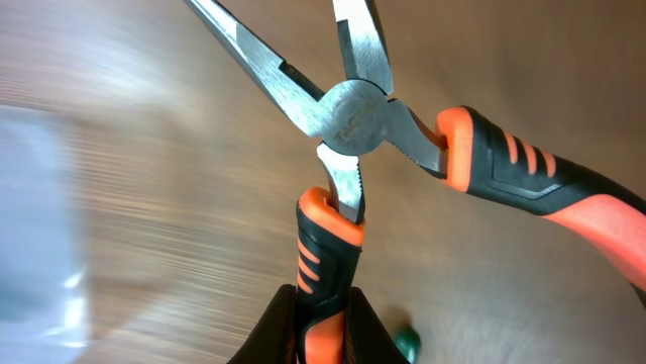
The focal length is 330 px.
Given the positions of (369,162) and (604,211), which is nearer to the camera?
(604,211)

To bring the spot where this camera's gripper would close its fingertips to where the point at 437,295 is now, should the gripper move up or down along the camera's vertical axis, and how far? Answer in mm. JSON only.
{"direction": "down", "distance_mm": 31}

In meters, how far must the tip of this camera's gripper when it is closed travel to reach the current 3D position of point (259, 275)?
0.112

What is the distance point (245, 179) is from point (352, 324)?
0.434 ft

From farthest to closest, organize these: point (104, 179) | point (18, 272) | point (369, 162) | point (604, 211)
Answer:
point (18, 272) → point (104, 179) → point (369, 162) → point (604, 211)

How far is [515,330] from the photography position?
0.186 metres

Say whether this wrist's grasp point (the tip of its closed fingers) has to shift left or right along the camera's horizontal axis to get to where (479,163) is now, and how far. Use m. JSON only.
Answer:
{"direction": "right", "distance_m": 0.035}

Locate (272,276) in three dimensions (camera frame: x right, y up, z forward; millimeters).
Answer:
(-29, -57, 197)

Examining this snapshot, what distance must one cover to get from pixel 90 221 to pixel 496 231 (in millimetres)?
242

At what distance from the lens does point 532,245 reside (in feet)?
0.578

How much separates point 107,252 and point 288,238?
119 mm

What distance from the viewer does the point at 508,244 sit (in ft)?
0.583

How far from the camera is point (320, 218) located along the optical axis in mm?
71

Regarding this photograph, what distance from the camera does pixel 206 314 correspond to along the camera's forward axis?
0.208m

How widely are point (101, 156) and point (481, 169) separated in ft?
0.684

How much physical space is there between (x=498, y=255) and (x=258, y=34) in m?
0.176

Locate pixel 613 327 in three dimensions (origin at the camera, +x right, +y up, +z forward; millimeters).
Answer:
(162, -81, 179)

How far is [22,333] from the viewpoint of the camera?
8.97 inches

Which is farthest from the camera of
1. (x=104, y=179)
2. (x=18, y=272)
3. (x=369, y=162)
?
(x=18, y=272)

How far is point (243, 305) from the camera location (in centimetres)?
20.3

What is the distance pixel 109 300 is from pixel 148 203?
0.250ft

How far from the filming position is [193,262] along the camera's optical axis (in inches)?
7.94

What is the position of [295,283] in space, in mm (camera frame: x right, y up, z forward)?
(-15, -61, 196)

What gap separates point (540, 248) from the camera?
6.92 inches

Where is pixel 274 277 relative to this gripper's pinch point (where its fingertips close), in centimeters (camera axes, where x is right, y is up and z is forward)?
(-2.7, -2.3, 10.3)

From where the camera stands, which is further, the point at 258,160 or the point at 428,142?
the point at 258,160

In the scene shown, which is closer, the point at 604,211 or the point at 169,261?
the point at 604,211
